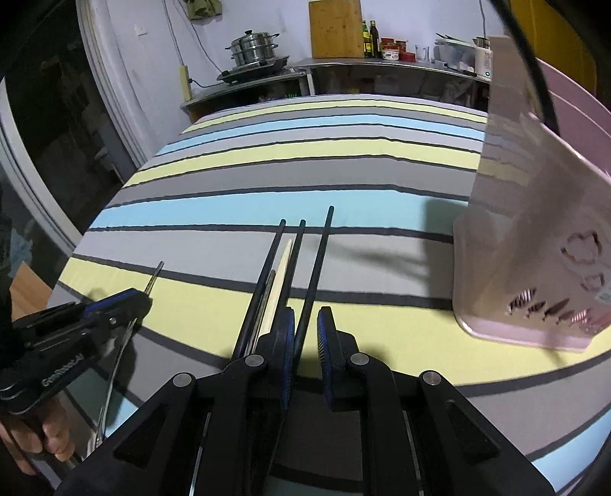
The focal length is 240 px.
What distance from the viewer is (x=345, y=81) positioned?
1082 mm

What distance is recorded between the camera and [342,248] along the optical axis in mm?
155

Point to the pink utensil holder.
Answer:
[534, 244]

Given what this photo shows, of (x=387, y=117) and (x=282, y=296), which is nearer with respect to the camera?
(x=282, y=296)

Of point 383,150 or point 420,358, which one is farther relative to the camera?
point 383,150

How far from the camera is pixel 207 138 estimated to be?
36.2 cm

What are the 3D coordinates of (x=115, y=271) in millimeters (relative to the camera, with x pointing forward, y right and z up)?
(188, -196, -15)

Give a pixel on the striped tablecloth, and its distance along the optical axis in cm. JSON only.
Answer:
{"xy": [267, 182], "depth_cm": 22.0}

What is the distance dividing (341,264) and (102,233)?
32.8cm

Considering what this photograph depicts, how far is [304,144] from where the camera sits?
0.261m

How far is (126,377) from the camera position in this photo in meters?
0.116

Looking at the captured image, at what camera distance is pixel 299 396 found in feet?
0.334

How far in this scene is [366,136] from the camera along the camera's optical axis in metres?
0.254

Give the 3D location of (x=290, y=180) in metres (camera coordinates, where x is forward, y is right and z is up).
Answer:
(0.215, -0.012, 0.072)

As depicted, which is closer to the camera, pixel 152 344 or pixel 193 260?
pixel 152 344

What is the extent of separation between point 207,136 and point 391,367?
44.7 centimetres

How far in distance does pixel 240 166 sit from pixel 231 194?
0.173 feet

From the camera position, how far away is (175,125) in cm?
102.7

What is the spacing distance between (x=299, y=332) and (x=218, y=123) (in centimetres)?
46.6
